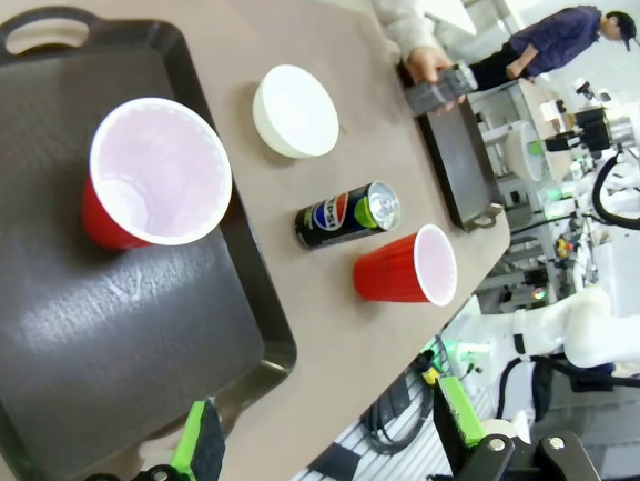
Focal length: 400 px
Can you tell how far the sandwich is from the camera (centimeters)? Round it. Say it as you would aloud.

not in frame

